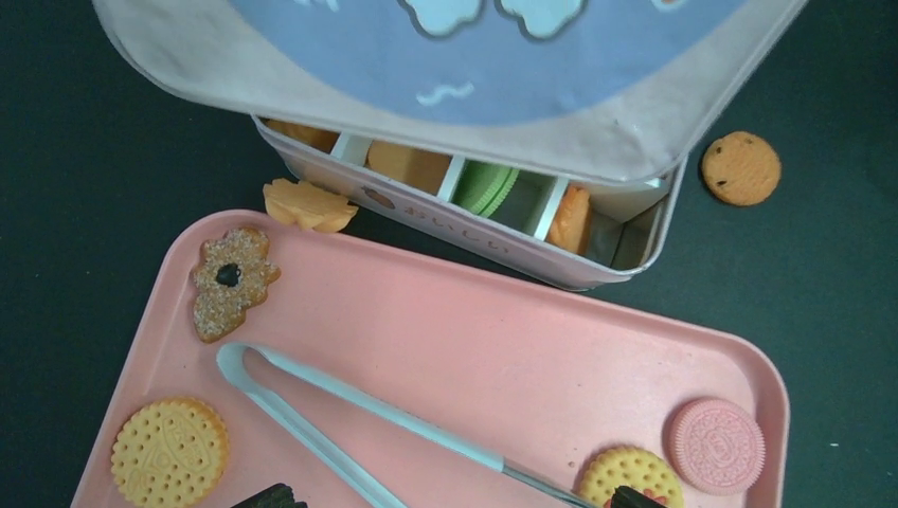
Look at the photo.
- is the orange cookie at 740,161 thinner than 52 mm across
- yes
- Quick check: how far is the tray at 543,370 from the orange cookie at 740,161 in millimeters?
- ~157 mm
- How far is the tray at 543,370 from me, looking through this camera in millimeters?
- ~225 mm
